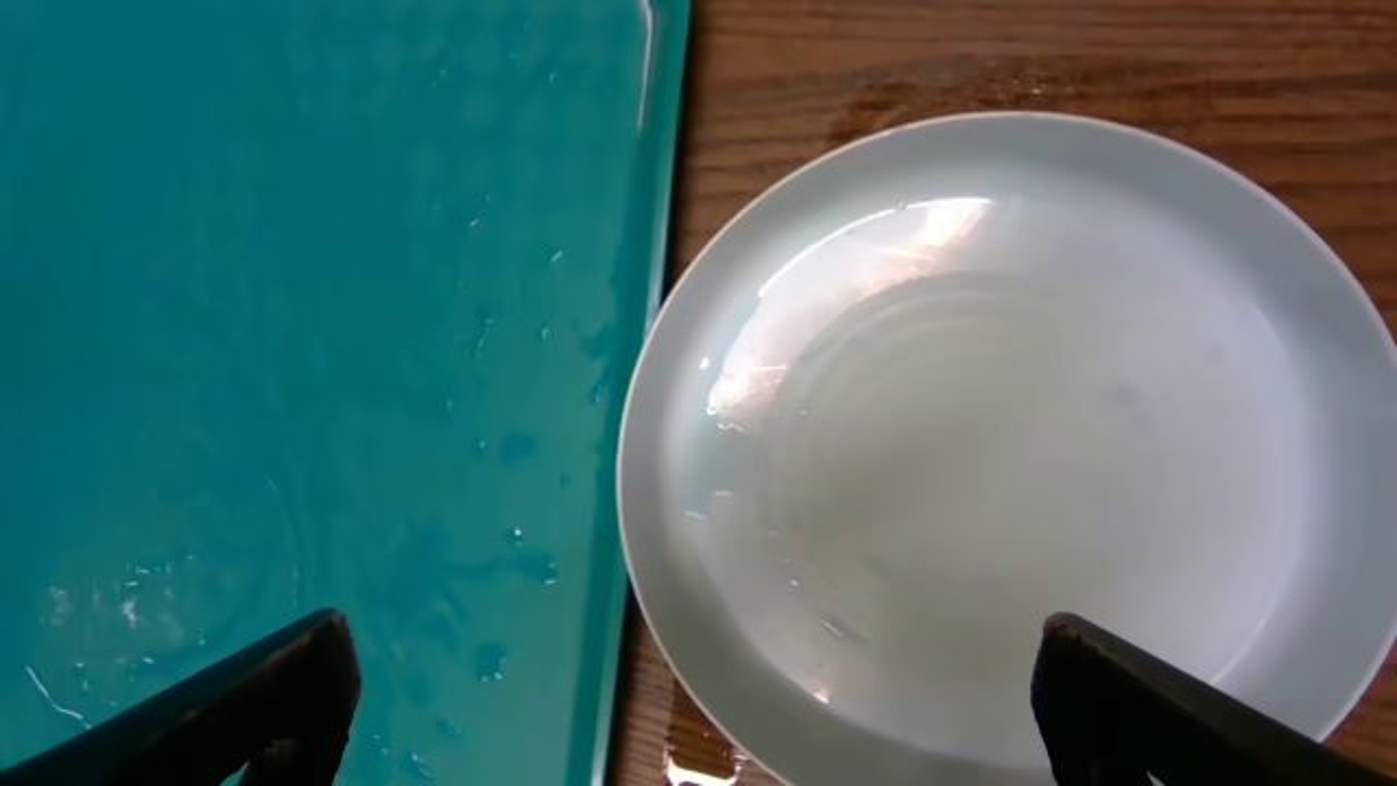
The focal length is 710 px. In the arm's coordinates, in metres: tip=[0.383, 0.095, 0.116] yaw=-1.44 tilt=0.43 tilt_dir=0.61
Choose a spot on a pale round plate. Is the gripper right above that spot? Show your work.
Pale round plate: at (1011, 405)
Where the gripper would land: (773, 491)
Gap right in the image: about 0.063 m
Gap up in the image: about 0.027 m
Image right, in the arm's axes = (cos(yaw), sin(yaw)) = (cos(-1.44), sin(-1.44)) = (0.130, -0.991)
Image up, in the arm's axes = (-sin(yaw), cos(yaw)) = (0.991, 0.130)
Move = gap right * image right + gap up * image up = 0.063 * (0.130, -0.991) + 0.027 * (0.991, 0.130) = (0.035, -0.059) m
Target = tip + move = (0.383, 0.095) + (0.035, -0.059) = (0.418, 0.036) m
Length of the move = sqrt(0.035^2 + (-0.059)^2) = 0.069 m
Lined up (within 0.02 m)? 0.069 >= 0.02, so no
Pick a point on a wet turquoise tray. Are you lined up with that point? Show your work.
Wet turquoise tray: at (337, 186)
Where the gripper would land: (773, 491)
Gap right in the image: about -0.153 m
Gap up in the image: about 0.096 m
Image right, in the arm's axes = (cos(yaw), sin(yaw)) = (cos(-1.44), sin(-1.44)) = (0.130, -0.991)
Image up, in the arm's axes = (-sin(yaw), cos(yaw)) = (0.991, 0.130)
Move = gap right * image right + gap up * image up = -0.153 * (0.130, -0.991) + 0.096 * (0.991, 0.130) = (0.075, 0.164) m
Target = tip + move = (0.383, 0.095) + (0.075, 0.164) = (0.458, 0.259) m
Length of the move = sqrt(0.075^2 + 0.164^2) = 0.180 m
Lined up (within 0.02 m)? 0.180 >= 0.02, so no
